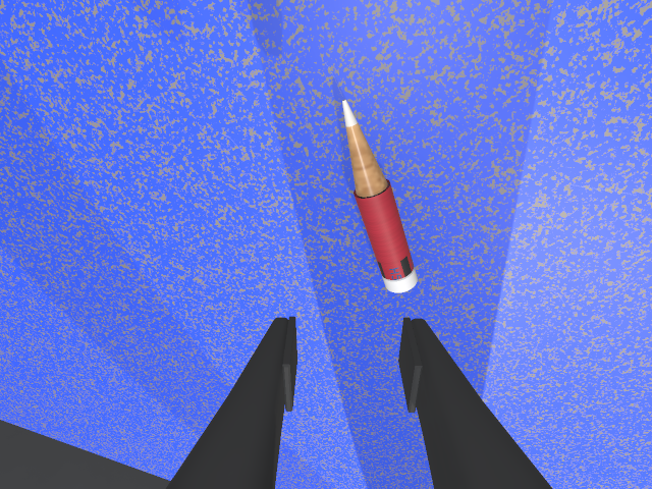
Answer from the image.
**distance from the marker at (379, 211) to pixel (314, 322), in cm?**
9.7 cm or so.

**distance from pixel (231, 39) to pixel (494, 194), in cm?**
12.2 cm or so.

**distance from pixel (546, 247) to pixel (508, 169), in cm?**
4.4 cm or so.

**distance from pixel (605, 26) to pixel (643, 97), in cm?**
2.9 cm or so.

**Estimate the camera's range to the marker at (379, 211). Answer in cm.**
Roughly 16.9 cm from the viewpoint.

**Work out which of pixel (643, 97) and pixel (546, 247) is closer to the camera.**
Pixel (643, 97) is nearer.

